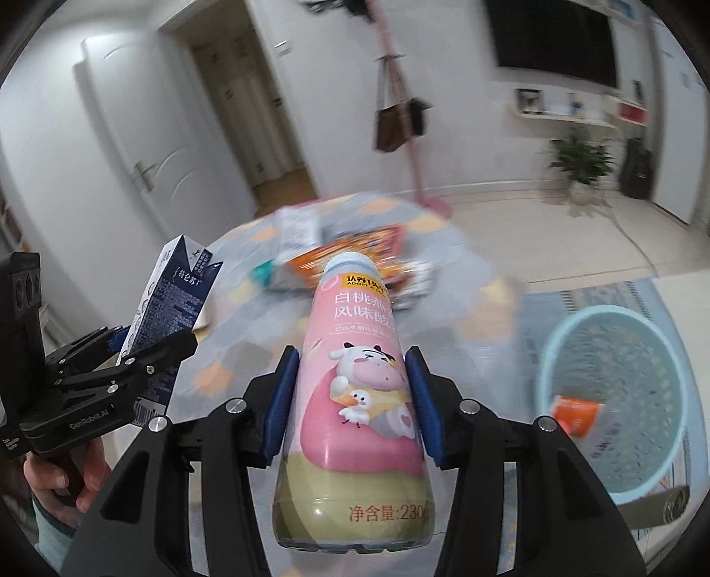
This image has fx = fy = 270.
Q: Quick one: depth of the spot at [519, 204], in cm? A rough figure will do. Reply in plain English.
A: The estimated depth of the spot at [519, 204] from the camera is 152 centimeters.
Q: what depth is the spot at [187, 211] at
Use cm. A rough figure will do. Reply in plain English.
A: The spot at [187, 211] is at a depth of 151 centimeters.
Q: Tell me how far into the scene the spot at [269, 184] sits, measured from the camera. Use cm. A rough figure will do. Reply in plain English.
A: Looking through the camera, the spot at [269, 184] is about 306 centimeters away.
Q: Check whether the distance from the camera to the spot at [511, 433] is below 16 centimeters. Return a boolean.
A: true
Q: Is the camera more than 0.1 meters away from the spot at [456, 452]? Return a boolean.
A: false
